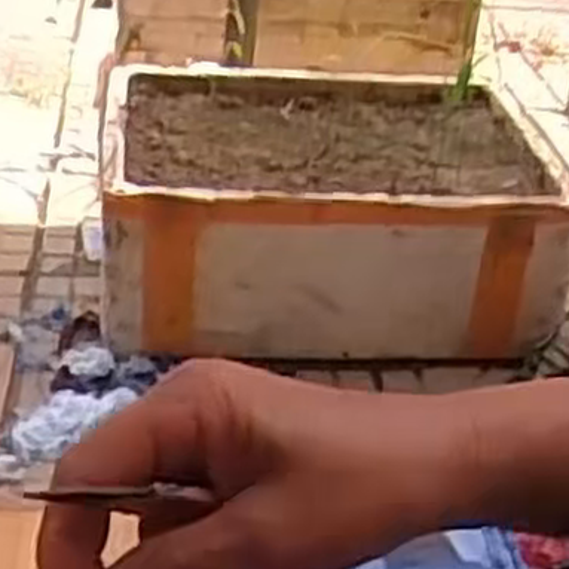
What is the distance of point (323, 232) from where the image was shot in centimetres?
127.1

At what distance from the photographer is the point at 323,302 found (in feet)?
4.27

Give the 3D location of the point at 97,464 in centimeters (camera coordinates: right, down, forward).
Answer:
(-5.3, 5.1, 33.3)

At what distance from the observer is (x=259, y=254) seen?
4.147 ft

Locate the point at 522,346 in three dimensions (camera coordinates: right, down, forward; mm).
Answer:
(272, 71, 1322)

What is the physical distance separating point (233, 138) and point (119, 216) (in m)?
0.29

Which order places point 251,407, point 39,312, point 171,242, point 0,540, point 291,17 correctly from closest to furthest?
point 251,407 → point 0,540 → point 171,242 → point 39,312 → point 291,17

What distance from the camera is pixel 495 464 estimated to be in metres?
0.34

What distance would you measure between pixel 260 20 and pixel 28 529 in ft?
3.04

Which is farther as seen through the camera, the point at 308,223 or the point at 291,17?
the point at 291,17

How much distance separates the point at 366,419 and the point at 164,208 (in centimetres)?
89.2

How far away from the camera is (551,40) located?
2.40 m

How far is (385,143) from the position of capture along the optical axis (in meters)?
1.47

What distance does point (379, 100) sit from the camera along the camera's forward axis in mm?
1579

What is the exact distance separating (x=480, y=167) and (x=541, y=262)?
208 millimetres

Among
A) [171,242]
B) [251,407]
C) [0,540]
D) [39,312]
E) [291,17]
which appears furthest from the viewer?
[291,17]

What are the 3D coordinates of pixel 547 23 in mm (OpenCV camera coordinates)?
(587, -582, 2521)

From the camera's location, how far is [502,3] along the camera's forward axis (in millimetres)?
2613

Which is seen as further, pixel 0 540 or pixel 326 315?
pixel 326 315

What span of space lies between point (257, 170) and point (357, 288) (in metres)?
0.21

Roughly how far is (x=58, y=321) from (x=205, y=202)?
269 mm

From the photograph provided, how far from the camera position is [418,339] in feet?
4.38
